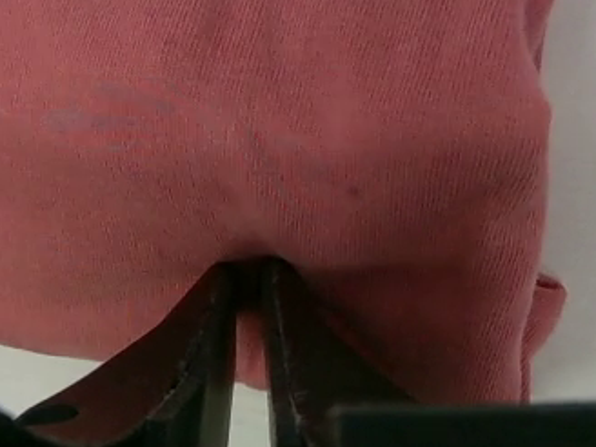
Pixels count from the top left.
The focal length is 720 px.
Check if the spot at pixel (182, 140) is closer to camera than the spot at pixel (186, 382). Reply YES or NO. NO
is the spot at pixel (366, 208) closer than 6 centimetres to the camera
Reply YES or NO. NO
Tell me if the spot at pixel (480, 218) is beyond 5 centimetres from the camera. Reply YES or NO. YES
